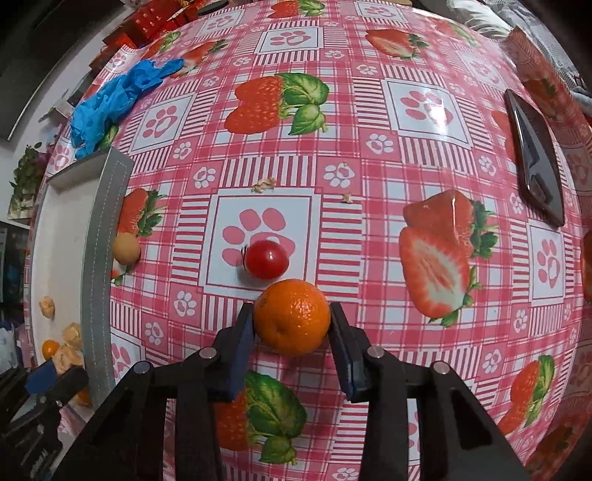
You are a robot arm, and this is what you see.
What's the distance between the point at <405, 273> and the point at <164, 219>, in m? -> 0.176 m
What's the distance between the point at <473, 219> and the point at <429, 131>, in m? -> 0.076 m
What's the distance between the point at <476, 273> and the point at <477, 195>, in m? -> 0.059 m
